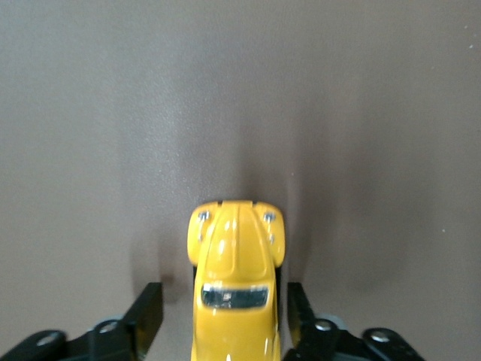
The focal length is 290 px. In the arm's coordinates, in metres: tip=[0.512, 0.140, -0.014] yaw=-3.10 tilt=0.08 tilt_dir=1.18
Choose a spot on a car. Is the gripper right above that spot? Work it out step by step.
Car: at (237, 286)
Spot straight below the gripper: (224, 294)
Gap right in the image ~ 0.010 m
Gap up in the image ~ 0.026 m
Image right, in the arm's axes = (cos(yaw), sin(yaw)) = (cos(-3.10), sin(-3.10)) = (-0.999, -0.042)
Image up, in the arm's axes = (-sin(yaw), cos(yaw)) = (0.042, -0.999)
Move = gap right * image right + gap up * image up = 0.010 * (-0.999, -0.042) + 0.026 * (0.042, -0.999) = (-0.009, -0.026) m
Target = tip + move = (0.512, 0.140) + (-0.009, -0.026) = (0.503, 0.114) m
Distance to move = sqrt((-0.009)**2 + (-0.026)**2) = 0.028 m
Lined up (within 0.02 m)? 0.028 >= 0.02, so no
